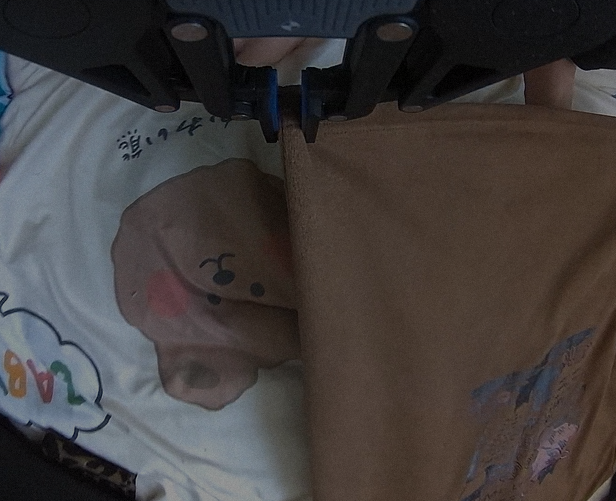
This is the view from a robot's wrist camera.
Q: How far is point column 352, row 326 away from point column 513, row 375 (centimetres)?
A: Around 18.4 cm, point to point.
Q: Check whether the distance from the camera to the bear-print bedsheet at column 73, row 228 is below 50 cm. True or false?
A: True.
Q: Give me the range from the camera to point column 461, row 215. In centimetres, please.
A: Close to 21.1 cm.
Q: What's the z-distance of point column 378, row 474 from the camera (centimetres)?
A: Depth: 24.6 cm.
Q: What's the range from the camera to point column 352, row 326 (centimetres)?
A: 20.4 cm.
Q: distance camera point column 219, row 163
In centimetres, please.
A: Approximately 25.8 cm.
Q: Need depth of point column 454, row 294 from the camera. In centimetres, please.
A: 22.8 cm from the camera.
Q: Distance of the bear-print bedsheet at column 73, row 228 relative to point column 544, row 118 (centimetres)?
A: approx 37.2 cm
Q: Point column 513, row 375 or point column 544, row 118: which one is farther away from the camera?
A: Farther: point column 513, row 375
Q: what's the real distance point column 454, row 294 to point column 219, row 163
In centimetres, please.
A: Roughly 19.9 cm.
